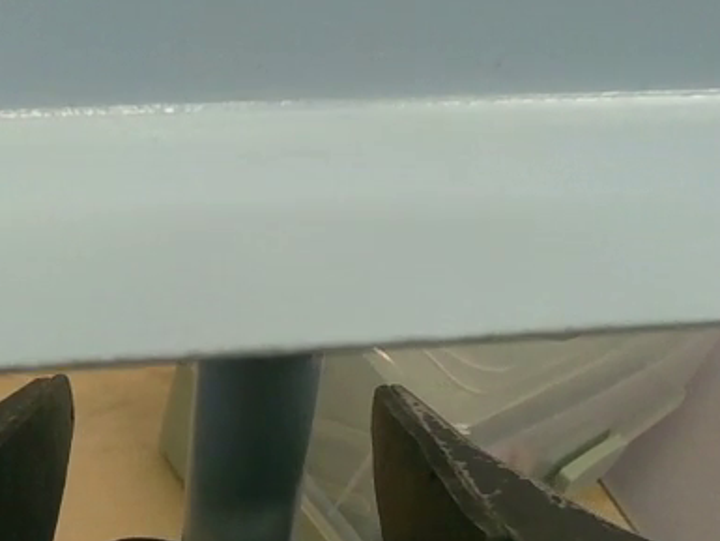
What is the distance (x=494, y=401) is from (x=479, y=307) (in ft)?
1.228

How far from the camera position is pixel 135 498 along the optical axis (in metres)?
0.538

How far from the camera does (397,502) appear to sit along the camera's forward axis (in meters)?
0.120

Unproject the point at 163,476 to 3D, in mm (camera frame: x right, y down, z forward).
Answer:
(-141, 147, 563)

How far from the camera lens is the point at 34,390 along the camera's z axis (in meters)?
0.127

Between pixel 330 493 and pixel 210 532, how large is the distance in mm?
340

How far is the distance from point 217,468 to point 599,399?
1.535 ft

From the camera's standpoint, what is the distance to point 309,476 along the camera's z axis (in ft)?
1.516

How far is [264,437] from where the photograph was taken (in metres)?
0.115

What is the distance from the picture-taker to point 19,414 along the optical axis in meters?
0.115

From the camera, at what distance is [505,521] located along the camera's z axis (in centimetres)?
8.6

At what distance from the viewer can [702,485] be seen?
762 millimetres

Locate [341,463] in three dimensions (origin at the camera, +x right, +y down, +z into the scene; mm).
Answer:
(-12, 107, 449)

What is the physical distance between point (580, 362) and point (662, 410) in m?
0.232

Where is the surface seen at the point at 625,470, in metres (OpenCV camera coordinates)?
(0.256, 0.196, 0.829)

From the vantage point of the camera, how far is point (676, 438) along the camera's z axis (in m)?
0.787

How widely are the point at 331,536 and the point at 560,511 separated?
377mm

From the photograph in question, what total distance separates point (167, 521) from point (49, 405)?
0.446 meters
